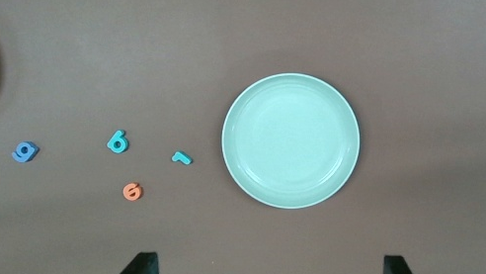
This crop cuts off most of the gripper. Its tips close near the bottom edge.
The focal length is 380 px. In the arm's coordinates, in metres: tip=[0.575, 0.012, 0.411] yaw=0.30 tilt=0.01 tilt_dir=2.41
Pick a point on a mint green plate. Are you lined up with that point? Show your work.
Mint green plate: pixel (291, 128)
Where the gripper would land: (291, 134)
Error right in the picture ~ 0.001 m
Error up in the picture ~ 0.010 m
Picture right, in the arm's axes = (cos(yaw), sin(yaw)) = (cos(0.30), sin(0.30)) = (0.955, 0.296)
Picture up, in the arm's axes = (-sin(yaw), cos(yaw)) = (-0.296, 0.955)
Move = error right * picture right + error up * picture up = 0.001 * (0.955, 0.296) + 0.010 * (-0.296, 0.955) = (-0.002, 0.010) m
New position = tip + move = (0.575, 0.012) + (-0.002, 0.010) = (0.573, 0.022) m
Distance to move = sqrt((-0.002)**2 + 0.010**2) = 0.010 m
Lined up (within 0.02 m)? 0.010 < 0.02, so yes
